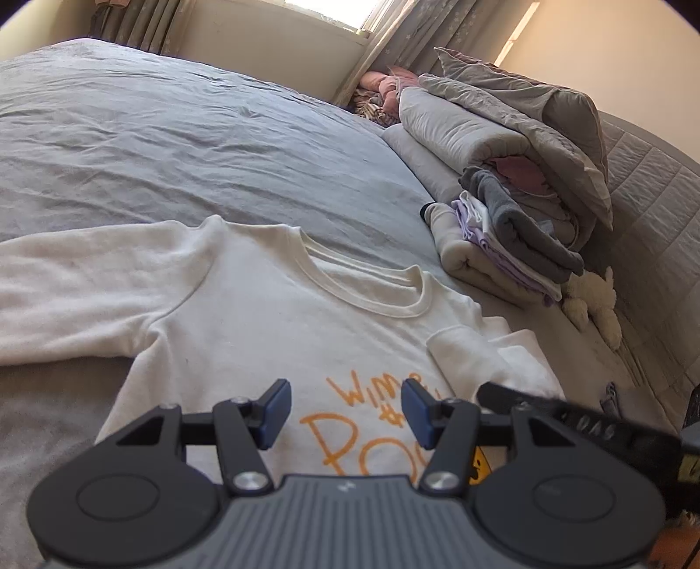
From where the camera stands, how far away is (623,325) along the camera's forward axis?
615 millimetres

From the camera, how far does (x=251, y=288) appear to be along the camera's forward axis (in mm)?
224

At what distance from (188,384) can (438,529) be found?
143 millimetres

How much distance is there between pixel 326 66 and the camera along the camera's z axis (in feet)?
5.909

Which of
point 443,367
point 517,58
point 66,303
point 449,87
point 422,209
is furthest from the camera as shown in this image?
point 517,58

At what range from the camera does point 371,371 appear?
219mm

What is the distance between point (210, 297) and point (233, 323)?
0.024m

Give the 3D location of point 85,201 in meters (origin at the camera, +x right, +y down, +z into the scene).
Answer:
(-0.219, -0.090, 0.199)

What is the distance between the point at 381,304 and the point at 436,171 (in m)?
0.566

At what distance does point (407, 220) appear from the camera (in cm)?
48.5

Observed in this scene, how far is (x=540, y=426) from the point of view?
79mm

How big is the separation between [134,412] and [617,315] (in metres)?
0.960

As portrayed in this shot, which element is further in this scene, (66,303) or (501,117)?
(501,117)

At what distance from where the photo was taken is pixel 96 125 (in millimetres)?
288

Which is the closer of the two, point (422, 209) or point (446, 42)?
point (422, 209)

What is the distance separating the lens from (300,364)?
0.196 meters

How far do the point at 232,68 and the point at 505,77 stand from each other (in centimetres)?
188.3

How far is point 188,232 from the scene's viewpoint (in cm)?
23.1

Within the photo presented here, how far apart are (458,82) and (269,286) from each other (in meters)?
0.936

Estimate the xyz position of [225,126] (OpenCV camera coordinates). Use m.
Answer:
(-0.198, -0.300, 0.454)

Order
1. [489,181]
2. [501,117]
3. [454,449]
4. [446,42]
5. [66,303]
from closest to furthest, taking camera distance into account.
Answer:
[454,449] → [66,303] → [489,181] → [501,117] → [446,42]

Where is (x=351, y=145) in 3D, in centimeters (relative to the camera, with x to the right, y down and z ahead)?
(1.4, -39.9, 73.0)

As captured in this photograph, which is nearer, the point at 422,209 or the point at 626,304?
the point at 422,209
